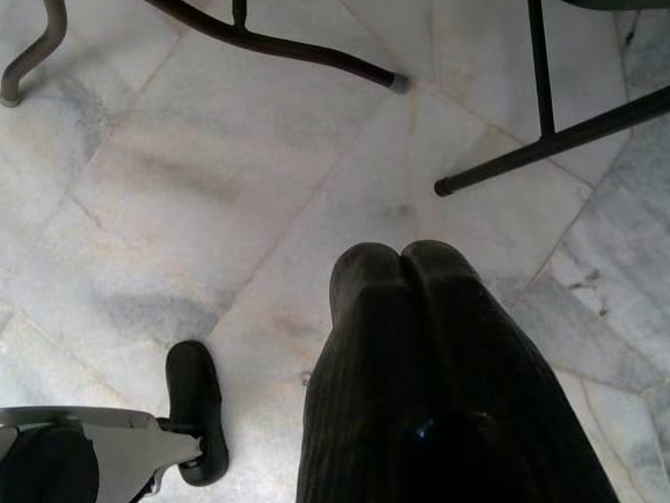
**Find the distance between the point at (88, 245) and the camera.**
711 mm

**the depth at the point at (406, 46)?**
678 mm

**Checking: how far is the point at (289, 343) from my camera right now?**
659 mm

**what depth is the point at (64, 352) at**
702 mm

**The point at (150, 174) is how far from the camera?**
707 mm

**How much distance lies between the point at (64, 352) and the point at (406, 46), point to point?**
673 mm

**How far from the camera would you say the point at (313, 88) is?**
687 mm

